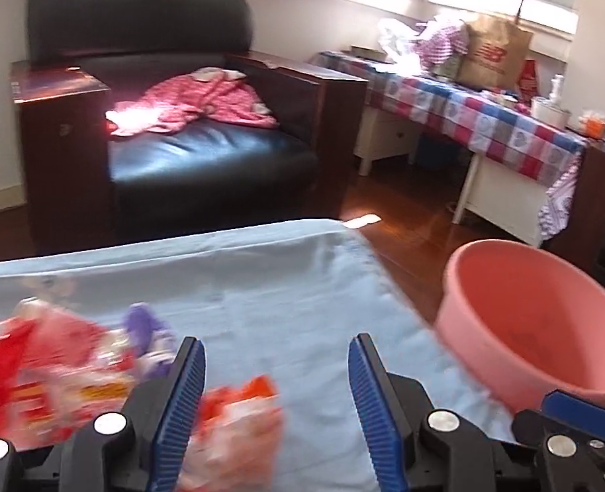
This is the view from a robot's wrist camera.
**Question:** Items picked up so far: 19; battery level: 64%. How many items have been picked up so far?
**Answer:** So far, 19 items have been picked up.

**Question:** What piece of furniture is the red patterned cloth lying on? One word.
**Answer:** Armchair

**Question:** Need depth of the checked cloth at pixel 481,112 from the camera.
**Answer:** 136.5cm

**Question:** From the camera, how far is pixel 303,328?
**Answer:** 32.3cm

**Question:** Need depth of the black armchair at pixel 211,165 from the camera.
**Answer:** 91.0cm

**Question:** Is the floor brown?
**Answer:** Yes, the floor is brown.

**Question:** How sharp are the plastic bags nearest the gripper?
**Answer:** Blurry and out of focus

**Question:** From the camera's point of view, is the pink bucket at pixel 541,331 or pixel 581,117 farther away?
**Answer:** pixel 581,117

